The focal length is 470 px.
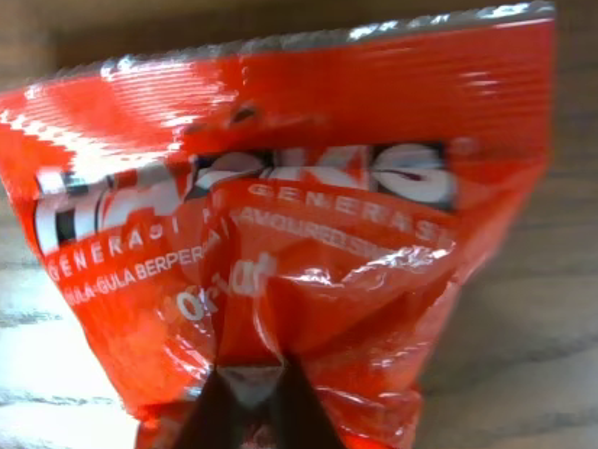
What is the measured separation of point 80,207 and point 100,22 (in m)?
0.04

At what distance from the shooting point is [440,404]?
140mm

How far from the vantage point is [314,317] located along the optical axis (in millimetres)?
93

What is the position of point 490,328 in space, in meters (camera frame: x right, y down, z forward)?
(0.051, 0.028, 0.134)

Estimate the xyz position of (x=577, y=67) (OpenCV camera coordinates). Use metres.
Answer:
(0.065, -0.037, 0.117)

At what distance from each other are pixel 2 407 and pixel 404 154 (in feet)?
0.43

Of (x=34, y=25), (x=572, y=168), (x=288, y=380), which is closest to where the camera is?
(x=288, y=380)

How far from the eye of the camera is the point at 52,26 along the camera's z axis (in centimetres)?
10.3

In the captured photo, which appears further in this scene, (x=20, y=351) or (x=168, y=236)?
(x=20, y=351)

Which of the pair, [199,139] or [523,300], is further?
[523,300]

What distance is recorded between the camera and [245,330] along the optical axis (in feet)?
0.29

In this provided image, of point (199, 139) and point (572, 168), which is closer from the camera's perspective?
point (199, 139)

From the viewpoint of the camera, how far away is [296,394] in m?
0.08

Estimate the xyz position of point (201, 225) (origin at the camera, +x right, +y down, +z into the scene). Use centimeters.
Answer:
(-2.0, 0.0, 9.4)

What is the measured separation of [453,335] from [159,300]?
0.08m

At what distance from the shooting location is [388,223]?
0.10 meters

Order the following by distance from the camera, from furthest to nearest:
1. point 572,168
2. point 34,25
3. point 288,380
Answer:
point 572,168
point 34,25
point 288,380

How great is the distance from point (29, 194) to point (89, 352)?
0.167 ft

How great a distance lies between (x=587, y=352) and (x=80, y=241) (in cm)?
13.7

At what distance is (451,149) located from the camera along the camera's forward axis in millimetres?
102

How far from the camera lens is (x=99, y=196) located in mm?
97

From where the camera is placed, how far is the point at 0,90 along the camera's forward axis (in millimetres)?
106
